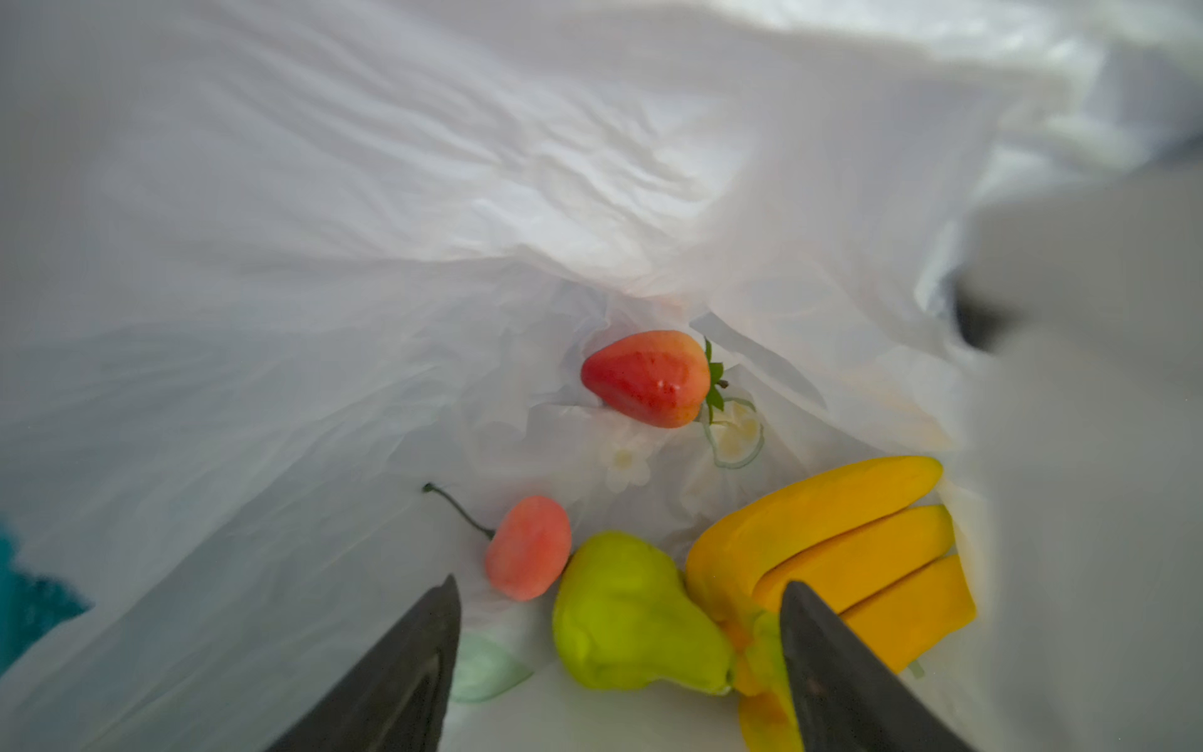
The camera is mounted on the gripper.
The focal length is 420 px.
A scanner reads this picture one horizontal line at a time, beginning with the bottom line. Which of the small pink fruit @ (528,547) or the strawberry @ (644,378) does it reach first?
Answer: the small pink fruit
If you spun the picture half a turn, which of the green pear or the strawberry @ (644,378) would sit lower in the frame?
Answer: the strawberry
